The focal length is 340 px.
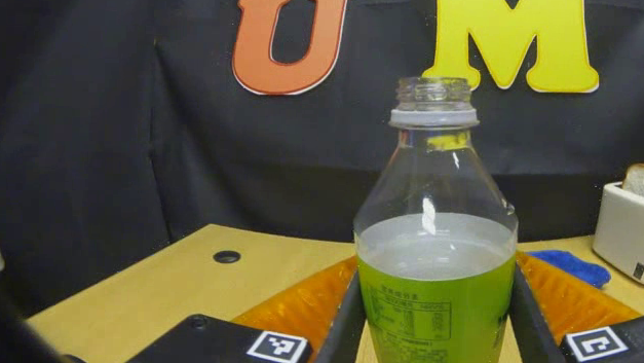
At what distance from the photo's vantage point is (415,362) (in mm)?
113

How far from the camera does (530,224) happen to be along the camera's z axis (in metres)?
0.533

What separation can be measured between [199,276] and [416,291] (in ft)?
1.569

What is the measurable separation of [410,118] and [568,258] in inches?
18.87

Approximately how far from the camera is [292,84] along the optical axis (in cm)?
62.2

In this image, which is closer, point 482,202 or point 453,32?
point 482,202

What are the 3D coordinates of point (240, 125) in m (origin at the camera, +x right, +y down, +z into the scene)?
(-0.175, -0.122, 0.674)

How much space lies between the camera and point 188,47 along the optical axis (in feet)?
2.237

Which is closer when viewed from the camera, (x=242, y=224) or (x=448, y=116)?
(x=448, y=116)

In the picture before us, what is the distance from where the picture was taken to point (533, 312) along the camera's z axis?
0.086m

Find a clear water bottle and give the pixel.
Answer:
[433,228]

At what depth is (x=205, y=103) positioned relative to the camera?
691 millimetres

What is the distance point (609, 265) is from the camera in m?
0.370

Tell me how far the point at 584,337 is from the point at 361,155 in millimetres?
549

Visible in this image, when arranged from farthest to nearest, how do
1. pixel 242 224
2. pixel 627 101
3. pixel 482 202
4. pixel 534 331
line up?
pixel 242 224, pixel 627 101, pixel 482 202, pixel 534 331

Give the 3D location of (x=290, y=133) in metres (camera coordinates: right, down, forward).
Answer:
(-0.064, -0.103, 0.639)

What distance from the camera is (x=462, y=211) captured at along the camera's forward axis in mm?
101

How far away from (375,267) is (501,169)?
0.500 m
